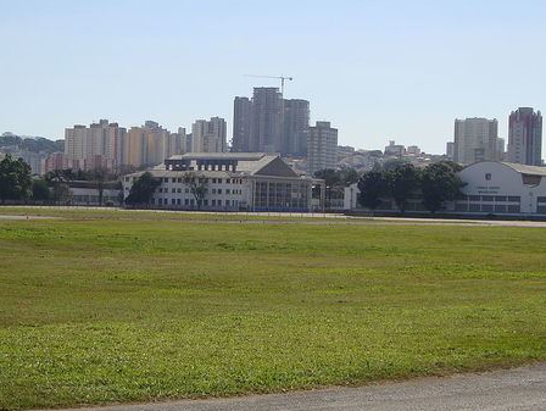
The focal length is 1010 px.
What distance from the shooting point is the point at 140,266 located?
136 ft

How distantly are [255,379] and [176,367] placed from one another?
4.98 ft

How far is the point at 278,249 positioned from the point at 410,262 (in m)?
9.79

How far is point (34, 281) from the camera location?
34.3 m

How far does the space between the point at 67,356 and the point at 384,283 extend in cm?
2024

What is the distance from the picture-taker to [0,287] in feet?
104

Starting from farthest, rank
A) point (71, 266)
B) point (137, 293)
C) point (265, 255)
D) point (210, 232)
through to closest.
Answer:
point (210, 232), point (265, 255), point (71, 266), point (137, 293)

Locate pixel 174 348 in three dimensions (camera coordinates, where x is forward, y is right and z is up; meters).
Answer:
(18.92, -1.85, -2.69)

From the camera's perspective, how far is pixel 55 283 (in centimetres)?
3366

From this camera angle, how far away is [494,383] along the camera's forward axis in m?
16.9

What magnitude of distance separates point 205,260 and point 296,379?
96.9ft

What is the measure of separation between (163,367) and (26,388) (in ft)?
8.41

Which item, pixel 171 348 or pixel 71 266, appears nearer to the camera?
pixel 171 348

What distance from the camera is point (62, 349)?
18.4 meters

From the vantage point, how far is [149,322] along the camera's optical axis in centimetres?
2309

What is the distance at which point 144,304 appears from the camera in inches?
1088

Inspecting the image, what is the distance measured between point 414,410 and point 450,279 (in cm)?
2472

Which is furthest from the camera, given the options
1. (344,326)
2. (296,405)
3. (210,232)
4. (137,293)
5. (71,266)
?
(210,232)

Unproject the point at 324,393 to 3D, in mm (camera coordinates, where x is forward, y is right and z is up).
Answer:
(15530, 796, -2889)

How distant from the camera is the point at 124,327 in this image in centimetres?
2180

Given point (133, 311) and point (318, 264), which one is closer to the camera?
point (133, 311)

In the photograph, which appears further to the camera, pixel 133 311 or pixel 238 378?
pixel 133 311

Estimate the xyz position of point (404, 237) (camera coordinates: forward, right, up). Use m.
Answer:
(73.41, 9.47, -2.30)
